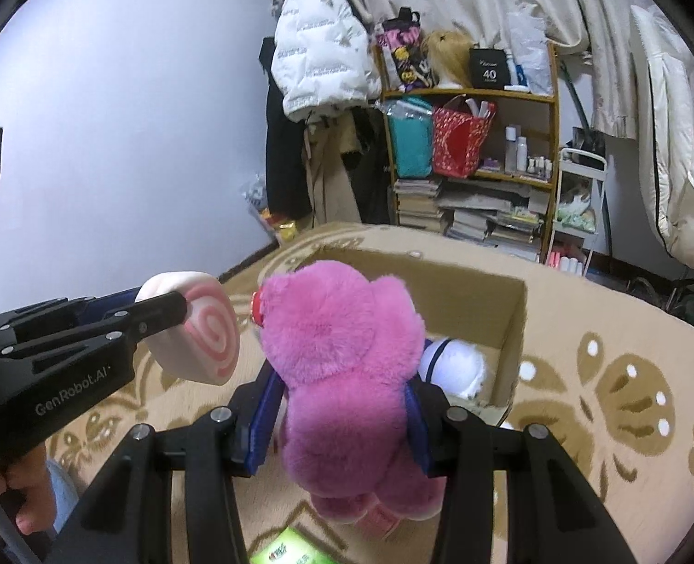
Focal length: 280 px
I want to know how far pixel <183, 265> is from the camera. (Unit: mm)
That's 1123 mm.
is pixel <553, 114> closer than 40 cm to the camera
No
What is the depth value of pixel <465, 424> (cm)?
Looks like 6.8 cm.
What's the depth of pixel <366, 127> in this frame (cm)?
116.7 cm, roughly.
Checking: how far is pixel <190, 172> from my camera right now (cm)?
101.7 cm.
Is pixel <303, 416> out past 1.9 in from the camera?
Yes
